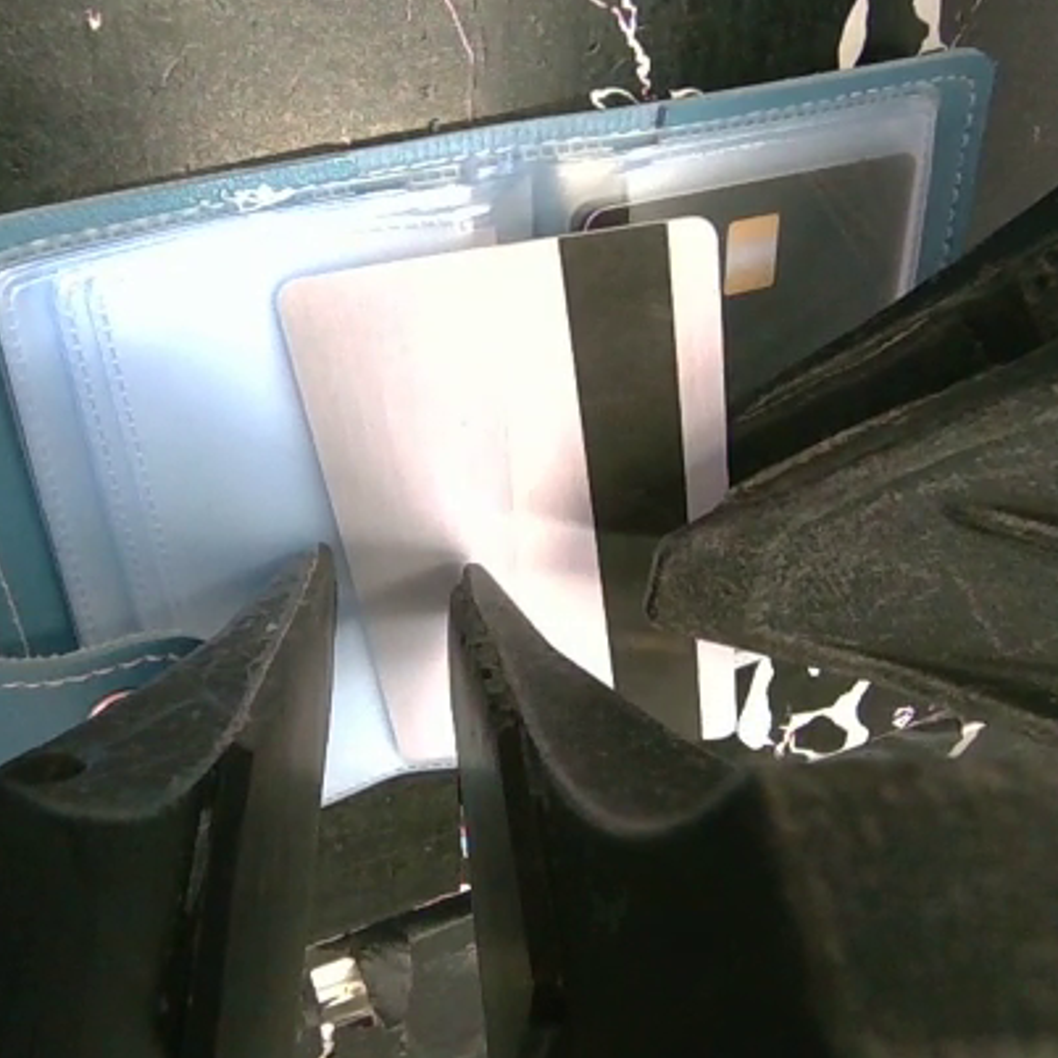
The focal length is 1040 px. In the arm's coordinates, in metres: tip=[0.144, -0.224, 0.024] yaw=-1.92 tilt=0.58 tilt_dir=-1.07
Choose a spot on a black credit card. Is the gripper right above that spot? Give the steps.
Black credit card: pixel (819, 251)
Where the gripper would land: (384, 582)
Offset right in the picture ≈ 0.068 m
Offset up in the picture ≈ 0.043 m
Picture right, in the arm's axes = (cos(yaw), sin(yaw)) = (cos(-1.92), sin(-1.92)) = (-0.342, -0.940)
Picture up, in the arm's axes = (-sin(yaw), cos(yaw)) = (0.940, -0.342)
Move = offset right × picture right + offset up × picture up = 0.068 × (-0.342, -0.940) + 0.043 × (0.940, -0.342) = (0.017, -0.079) m
Target = tip + move = (0.144, -0.224) + (0.017, -0.079) = (0.161, -0.303) m
Distance to move = √(0.017² + (-0.079)²) = 0.081 m
Lined up (within 0.02 m)? 0.081 ≥ 0.02, so no
